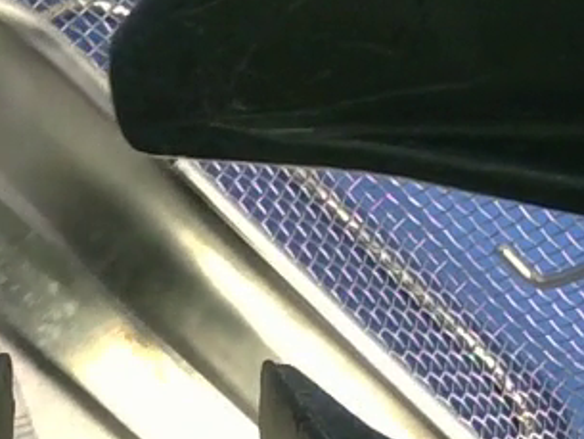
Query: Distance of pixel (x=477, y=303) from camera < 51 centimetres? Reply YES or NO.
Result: YES
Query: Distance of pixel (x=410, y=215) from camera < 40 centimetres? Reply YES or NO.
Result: YES
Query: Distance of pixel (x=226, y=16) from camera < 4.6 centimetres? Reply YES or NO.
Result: NO
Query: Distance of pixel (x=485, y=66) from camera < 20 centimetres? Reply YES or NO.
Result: YES
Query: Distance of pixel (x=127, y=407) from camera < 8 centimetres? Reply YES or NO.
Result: NO
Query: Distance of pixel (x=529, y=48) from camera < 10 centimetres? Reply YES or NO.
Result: YES
